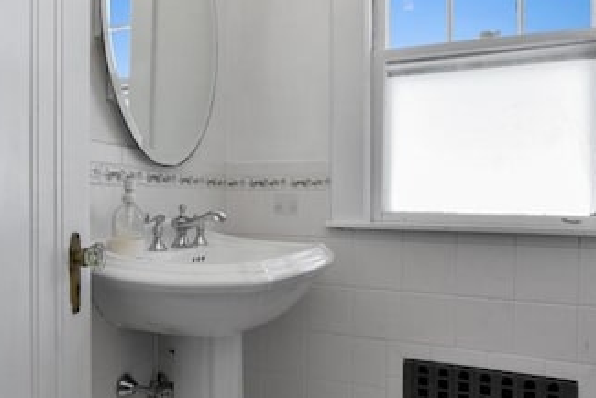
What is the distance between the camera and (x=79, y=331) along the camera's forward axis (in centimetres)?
83

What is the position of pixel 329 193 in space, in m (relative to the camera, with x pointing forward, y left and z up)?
(1.65, -0.10, 0.02)

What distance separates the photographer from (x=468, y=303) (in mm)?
1508

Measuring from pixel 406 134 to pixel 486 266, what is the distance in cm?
49

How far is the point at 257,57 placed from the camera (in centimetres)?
175

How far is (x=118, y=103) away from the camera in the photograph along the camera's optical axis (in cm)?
123

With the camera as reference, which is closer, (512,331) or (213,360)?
(213,360)

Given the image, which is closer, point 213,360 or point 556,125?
point 213,360

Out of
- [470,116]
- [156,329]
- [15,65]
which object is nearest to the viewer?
[15,65]

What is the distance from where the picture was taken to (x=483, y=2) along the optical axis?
1.55m

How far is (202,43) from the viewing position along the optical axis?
5.24 feet

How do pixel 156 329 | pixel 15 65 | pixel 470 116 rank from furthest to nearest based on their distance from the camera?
pixel 470 116 > pixel 156 329 > pixel 15 65

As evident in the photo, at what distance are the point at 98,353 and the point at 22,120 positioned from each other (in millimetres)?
709

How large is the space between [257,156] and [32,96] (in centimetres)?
106

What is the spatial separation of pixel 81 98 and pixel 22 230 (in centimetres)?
26

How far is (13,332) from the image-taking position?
2.26 ft

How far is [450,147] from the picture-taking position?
5.24ft

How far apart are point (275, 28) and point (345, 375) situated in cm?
121

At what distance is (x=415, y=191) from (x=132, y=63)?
3.17ft

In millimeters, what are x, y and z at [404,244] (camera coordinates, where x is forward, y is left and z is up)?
(1570, -332, -146)

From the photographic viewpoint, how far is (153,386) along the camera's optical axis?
127 cm

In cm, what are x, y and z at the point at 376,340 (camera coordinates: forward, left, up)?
(159, -25, -46)
